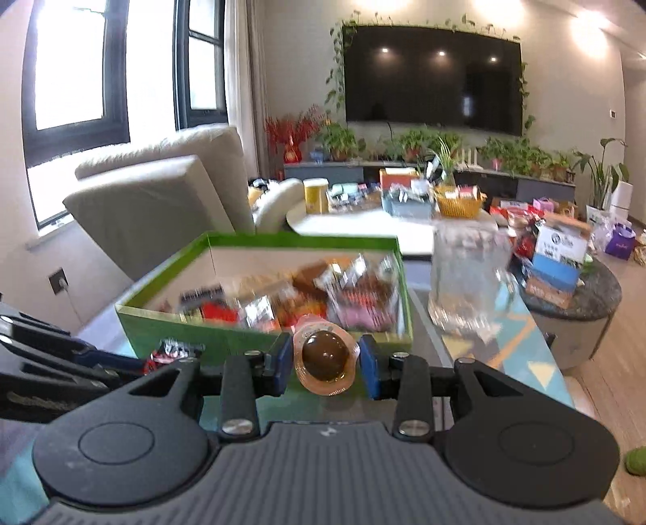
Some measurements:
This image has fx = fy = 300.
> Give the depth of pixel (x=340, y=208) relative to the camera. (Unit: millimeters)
1055 millimeters
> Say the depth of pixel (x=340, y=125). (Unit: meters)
2.322 meters
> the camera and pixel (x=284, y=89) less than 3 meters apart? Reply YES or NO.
YES
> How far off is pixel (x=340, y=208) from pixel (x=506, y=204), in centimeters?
174.7 centimeters
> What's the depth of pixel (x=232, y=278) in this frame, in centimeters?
43.6 centimeters
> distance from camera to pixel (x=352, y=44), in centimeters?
198.3 centimeters
